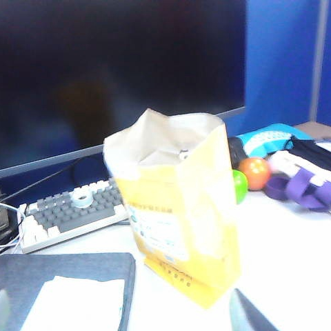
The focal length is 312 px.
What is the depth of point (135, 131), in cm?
45.8
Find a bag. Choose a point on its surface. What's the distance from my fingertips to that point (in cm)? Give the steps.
Where the fingertips would meet: pixel (116, 292), depth: about 9.5 cm
Bag: pixel (185, 214), depth: about 37.3 cm
Forward = object depth - fingertip depth = 37.3 - 9.5 = 27.8 cm
Right of the fingertips: about 5.6 cm
Down from the fingertips: about 2.0 cm
Straight-line distance = sqrt(forward^2 + right^2 + down^2) = sqrt(27.8^2 + 5.6^2 + 2.0^2) = 28.4 cm
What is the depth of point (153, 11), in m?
0.590
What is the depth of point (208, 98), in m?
0.707
